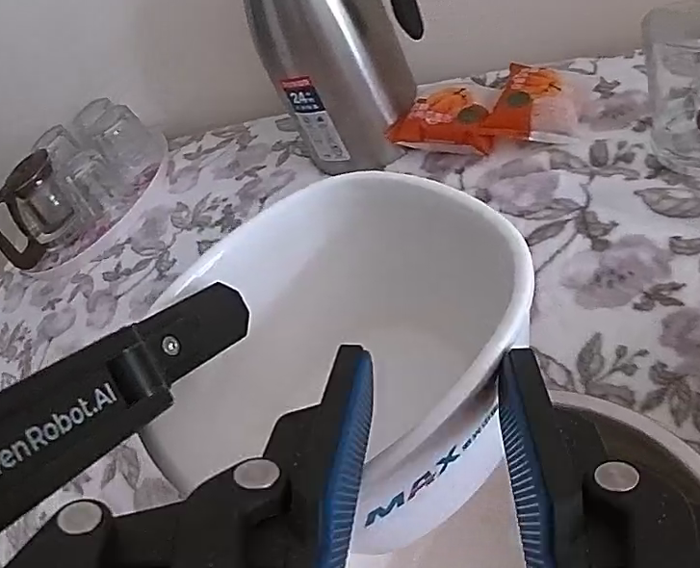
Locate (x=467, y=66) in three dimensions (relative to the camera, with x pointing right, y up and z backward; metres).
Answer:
(0.128, 0.239, -0.615)

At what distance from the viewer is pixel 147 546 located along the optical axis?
74 mm

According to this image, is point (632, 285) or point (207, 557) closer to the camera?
point (207, 557)

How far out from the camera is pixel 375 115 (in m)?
0.525

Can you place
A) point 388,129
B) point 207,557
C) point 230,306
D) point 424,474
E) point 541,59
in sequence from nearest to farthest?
point 207,557 → point 424,474 → point 230,306 → point 388,129 → point 541,59

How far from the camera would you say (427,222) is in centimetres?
16.5

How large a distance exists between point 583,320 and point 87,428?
1.102 feet

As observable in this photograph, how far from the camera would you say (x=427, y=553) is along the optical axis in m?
0.280

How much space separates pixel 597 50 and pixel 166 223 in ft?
1.691

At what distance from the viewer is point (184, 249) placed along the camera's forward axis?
0.604 m

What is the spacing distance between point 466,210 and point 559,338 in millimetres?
245

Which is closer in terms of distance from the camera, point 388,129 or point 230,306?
point 230,306

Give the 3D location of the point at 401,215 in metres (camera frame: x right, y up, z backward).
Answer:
(0.015, 0.020, -0.173)

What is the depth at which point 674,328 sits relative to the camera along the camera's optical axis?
33.0 centimetres

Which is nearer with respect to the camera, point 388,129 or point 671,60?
point 671,60

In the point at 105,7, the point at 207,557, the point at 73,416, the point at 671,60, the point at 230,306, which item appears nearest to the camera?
the point at 207,557

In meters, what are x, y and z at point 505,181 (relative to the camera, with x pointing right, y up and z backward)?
(0.125, 0.082, -0.463)

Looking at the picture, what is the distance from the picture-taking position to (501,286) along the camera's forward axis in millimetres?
141

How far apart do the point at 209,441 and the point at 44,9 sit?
782 millimetres

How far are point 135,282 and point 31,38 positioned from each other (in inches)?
17.83

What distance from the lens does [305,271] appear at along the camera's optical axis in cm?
19.7

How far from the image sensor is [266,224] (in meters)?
0.191

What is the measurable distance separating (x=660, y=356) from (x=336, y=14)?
37.0cm
